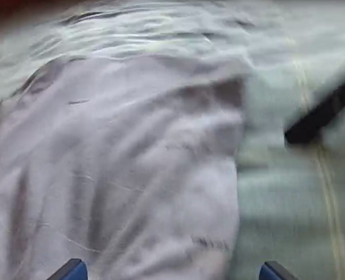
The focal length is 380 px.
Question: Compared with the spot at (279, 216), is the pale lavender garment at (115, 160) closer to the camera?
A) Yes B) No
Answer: B

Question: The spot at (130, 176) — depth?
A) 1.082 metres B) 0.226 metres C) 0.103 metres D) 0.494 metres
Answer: B

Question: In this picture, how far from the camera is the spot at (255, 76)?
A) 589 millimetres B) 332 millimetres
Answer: B

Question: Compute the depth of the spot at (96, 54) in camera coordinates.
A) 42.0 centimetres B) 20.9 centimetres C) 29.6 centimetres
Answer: A

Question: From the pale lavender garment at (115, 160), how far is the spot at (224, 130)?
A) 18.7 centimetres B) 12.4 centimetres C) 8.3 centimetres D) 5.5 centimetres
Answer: C

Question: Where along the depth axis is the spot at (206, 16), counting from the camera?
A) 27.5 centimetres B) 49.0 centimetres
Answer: B

